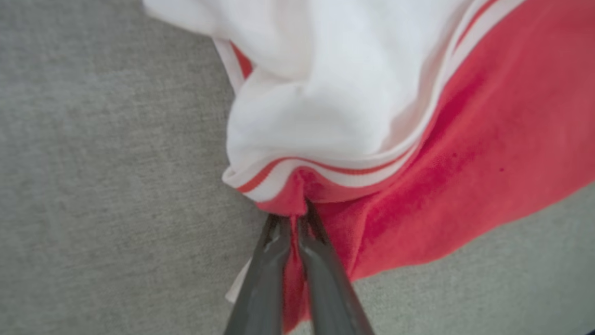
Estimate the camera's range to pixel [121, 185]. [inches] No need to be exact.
approximately 4 in
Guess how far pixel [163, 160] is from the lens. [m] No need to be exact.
approximately 0.10 m
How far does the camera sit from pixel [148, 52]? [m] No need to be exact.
approximately 0.09 m
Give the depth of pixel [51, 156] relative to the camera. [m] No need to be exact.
approximately 0.09 m
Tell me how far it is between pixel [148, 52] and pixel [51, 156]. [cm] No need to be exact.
approximately 5 cm
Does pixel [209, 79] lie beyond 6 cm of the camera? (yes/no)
yes
